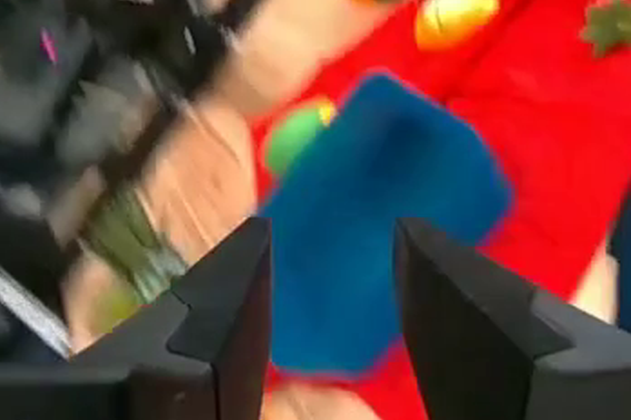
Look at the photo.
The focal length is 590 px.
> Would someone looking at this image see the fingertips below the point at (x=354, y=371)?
no
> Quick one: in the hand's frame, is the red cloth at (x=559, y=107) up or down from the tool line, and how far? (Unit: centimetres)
down 5.6 centimetres
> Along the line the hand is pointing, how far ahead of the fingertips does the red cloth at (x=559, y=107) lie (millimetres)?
260 millimetres
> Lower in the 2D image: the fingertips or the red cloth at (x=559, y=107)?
the fingertips
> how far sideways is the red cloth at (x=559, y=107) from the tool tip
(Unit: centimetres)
right 16.3 centimetres
